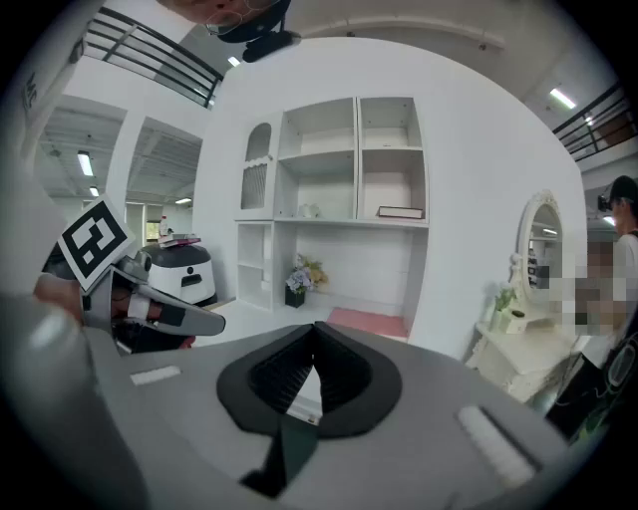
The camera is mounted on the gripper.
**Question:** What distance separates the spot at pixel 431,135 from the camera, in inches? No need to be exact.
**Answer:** about 19 inches

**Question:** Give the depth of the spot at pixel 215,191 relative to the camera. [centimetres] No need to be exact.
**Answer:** about 128 centimetres

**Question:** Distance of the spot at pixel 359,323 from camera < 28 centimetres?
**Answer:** no

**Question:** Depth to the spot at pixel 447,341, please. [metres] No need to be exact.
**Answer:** about 0.57 metres

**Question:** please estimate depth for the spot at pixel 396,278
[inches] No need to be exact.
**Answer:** about 30 inches

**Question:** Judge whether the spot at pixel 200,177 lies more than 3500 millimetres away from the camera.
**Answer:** no

